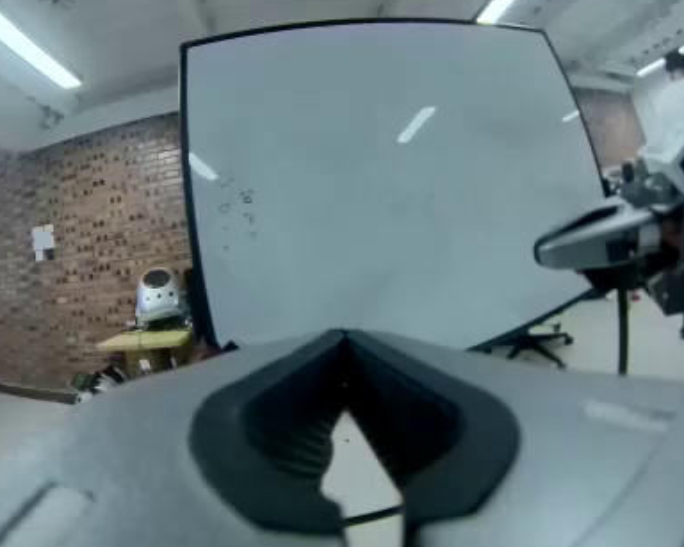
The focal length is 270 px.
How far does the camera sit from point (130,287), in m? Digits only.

1.811

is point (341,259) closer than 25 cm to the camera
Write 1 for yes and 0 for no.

0

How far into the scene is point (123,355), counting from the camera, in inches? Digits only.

72.8

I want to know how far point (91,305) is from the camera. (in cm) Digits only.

174.4

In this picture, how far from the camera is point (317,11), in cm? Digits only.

134.7

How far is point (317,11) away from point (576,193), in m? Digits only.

2.013

